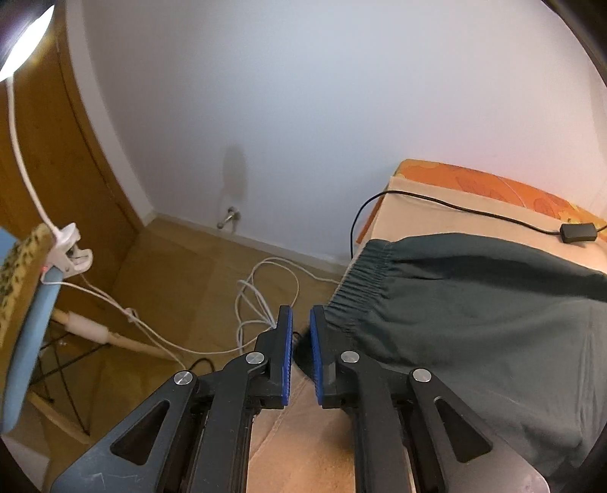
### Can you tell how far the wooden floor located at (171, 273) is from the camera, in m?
about 0.739 metres

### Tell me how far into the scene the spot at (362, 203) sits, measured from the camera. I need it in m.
about 0.428 metres

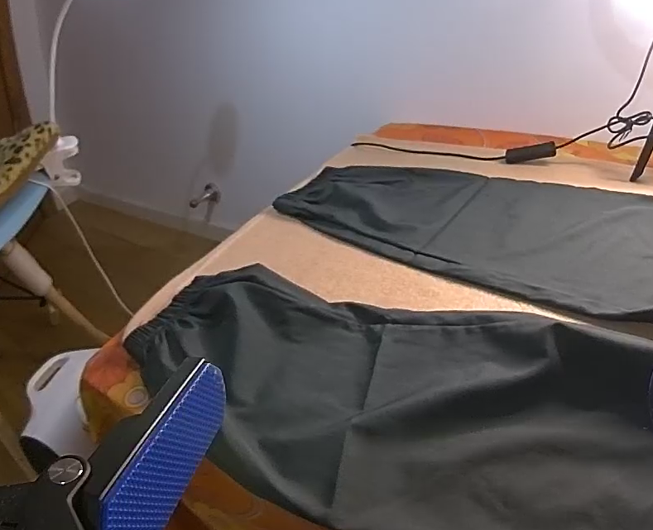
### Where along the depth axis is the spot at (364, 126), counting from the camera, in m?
about 0.837 metres

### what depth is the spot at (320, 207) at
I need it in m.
about 0.552 metres

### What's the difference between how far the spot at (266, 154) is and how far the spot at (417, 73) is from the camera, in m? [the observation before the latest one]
about 0.240 metres

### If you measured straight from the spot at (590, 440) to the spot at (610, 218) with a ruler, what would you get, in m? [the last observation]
about 0.279 metres

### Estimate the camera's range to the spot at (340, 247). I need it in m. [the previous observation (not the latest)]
about 0.546 metres

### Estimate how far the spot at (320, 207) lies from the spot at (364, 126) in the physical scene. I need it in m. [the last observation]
about 0.339 metres

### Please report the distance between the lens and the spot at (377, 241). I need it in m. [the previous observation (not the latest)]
about 0.189 metres

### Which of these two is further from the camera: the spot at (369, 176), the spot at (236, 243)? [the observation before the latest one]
the spot at (236, 243)

